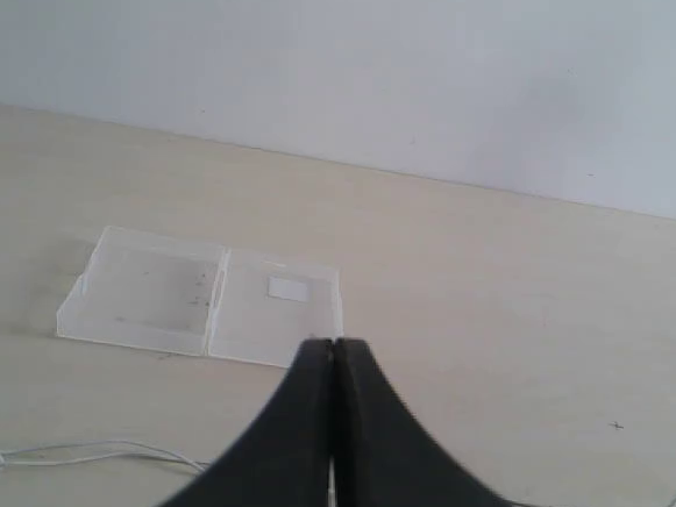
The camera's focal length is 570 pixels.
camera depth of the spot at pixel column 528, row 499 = 357 millimetres
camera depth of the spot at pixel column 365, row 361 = 106 millimetres
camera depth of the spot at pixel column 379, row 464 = 74 millimetres
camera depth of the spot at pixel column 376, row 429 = 83 millimetres
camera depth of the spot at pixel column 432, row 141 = 708 millimetres
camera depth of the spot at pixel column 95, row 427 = 328 millimetres
